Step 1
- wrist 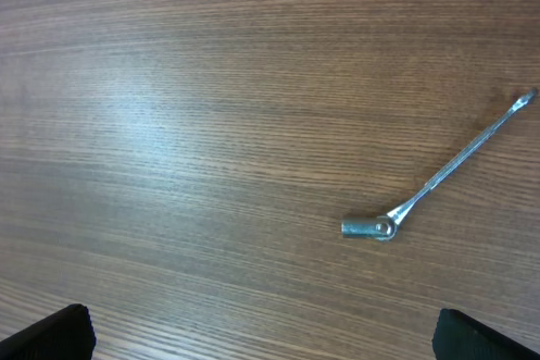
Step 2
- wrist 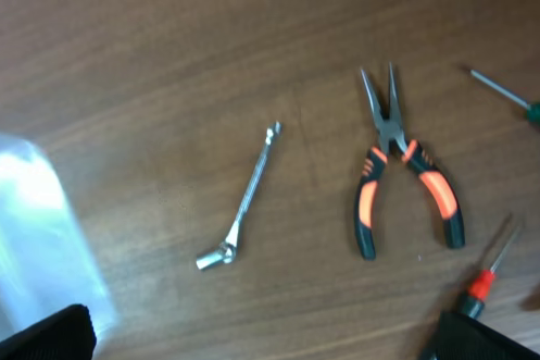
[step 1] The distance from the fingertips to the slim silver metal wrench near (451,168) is 185 millimeters.
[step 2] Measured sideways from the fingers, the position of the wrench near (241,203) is 20 millimeters to the left.
